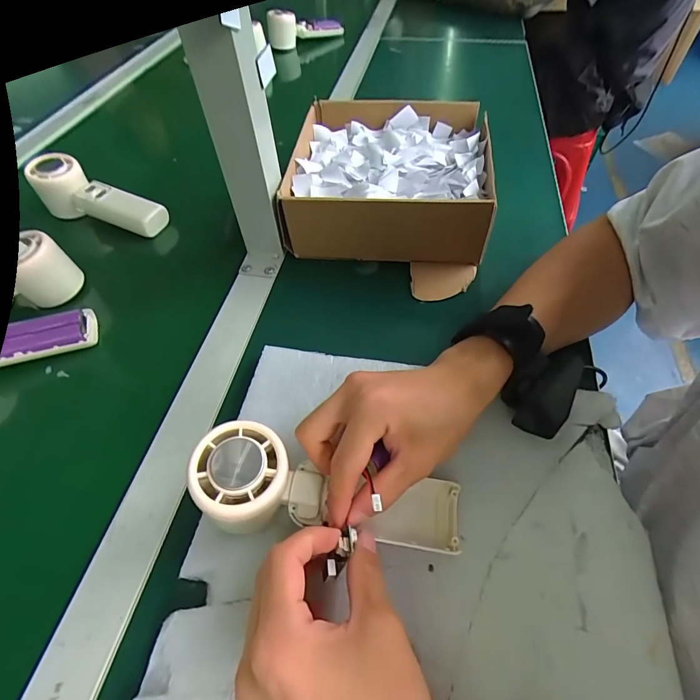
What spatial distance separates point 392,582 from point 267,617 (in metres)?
0.10

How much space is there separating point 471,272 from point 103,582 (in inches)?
15.20

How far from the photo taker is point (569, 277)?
30.0 centimetres

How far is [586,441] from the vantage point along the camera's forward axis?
28.7cm

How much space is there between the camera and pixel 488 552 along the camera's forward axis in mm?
246

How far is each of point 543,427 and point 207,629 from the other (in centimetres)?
24.0

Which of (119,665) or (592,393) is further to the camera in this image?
(592,393)

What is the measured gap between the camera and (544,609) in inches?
8.92

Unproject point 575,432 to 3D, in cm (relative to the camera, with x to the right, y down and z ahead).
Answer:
(16.6, 6.1, 29.1)

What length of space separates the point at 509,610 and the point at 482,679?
0.04 m

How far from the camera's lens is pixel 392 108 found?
48.3cm

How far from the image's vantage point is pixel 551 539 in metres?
0.25

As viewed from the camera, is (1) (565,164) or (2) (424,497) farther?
(1) (565,164)

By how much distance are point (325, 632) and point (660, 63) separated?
4.837ft

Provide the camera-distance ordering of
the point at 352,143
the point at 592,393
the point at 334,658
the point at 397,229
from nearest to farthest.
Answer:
the point at 334,658
the point at 592,393
the point at 397,229
the point at 352,143

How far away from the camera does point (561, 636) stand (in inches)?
8.60

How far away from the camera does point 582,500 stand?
259 mm

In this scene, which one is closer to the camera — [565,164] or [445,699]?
[445,699]

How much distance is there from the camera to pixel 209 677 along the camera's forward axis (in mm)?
213

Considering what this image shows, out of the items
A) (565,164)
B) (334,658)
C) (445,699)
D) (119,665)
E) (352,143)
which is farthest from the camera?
(565,164)

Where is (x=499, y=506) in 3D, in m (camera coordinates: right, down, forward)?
(0.099, 0.103, 0.260)

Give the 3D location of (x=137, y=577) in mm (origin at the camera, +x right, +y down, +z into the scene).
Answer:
(-137, 147, 255)

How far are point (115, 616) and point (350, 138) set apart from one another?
1.614 ft
